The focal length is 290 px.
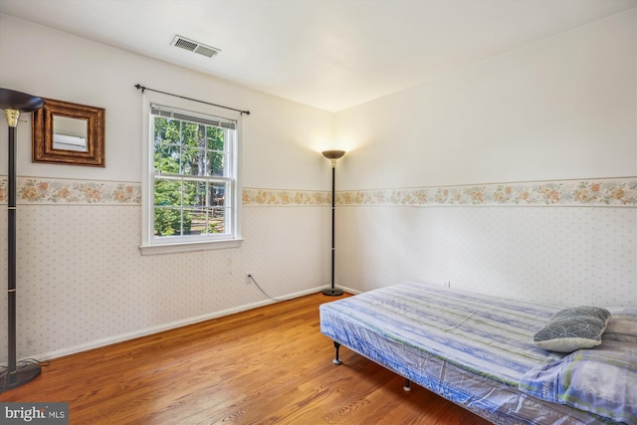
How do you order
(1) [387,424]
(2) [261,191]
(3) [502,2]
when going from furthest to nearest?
1. (2) [261,191]
2. (3) [502,2]
3. (1) [387,424]

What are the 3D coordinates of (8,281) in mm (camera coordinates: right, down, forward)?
(-2104, 466, 1949)

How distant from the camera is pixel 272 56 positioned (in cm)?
265

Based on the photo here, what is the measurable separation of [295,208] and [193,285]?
5.04 feet

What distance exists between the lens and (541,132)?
2.40 m

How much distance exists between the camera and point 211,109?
121 inches

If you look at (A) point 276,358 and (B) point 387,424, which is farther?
(A) point 276,358

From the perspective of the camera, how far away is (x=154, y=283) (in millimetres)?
2750

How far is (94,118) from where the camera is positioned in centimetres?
242

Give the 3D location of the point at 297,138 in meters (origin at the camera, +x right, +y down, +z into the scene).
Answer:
(-0.29, -0.98, 3.84)

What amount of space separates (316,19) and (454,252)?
2.47 meters

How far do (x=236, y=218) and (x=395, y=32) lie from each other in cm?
240

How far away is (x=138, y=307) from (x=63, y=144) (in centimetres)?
151

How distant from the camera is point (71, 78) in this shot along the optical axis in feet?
7.68

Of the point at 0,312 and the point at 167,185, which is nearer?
the point at 0,312

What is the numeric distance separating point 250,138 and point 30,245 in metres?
2.15

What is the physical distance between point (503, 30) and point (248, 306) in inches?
141

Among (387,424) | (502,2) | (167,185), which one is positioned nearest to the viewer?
(387,424)

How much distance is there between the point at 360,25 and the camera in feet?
7.23

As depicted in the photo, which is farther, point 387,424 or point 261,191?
point 261,191

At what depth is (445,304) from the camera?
233 centimetres

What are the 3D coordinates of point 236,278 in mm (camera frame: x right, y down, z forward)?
(-943, 754, 3299)

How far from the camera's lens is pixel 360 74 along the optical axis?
9.87 ft
